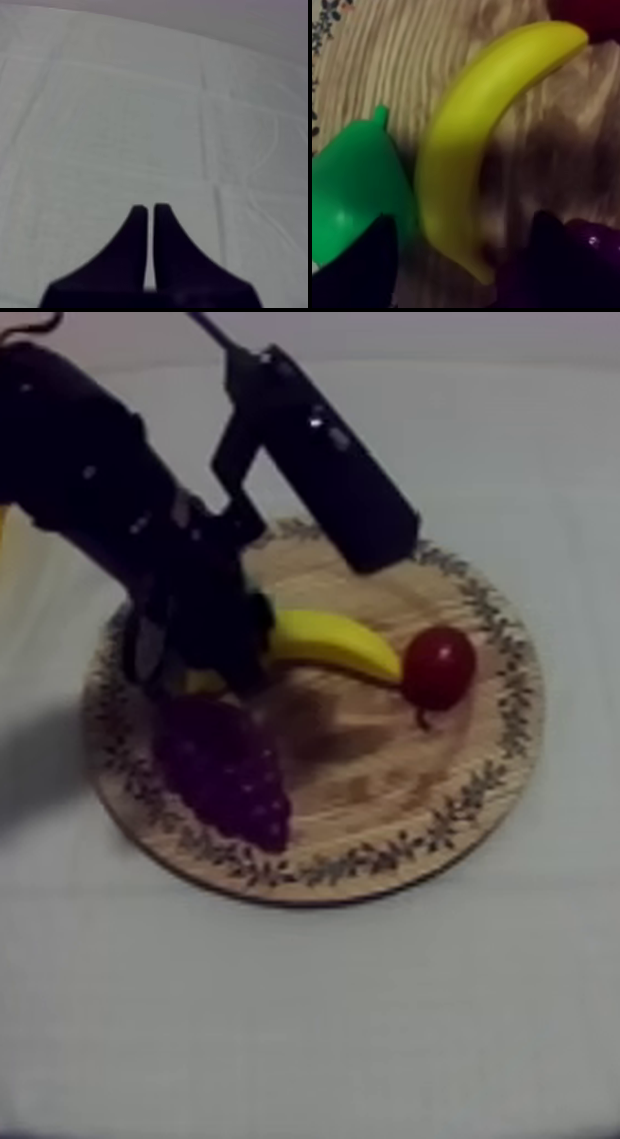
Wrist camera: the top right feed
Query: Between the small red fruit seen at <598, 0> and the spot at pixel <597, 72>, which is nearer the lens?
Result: small red fruit seen at <598, 0>
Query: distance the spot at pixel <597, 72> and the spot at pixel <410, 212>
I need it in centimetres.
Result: 13.5
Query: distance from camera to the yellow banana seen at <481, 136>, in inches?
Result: 7.4
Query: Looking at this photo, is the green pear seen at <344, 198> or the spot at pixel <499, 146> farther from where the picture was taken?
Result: spot at pixel <499, 146>
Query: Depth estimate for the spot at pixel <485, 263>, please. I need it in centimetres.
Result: 21.1
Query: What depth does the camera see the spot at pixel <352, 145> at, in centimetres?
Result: 19.1
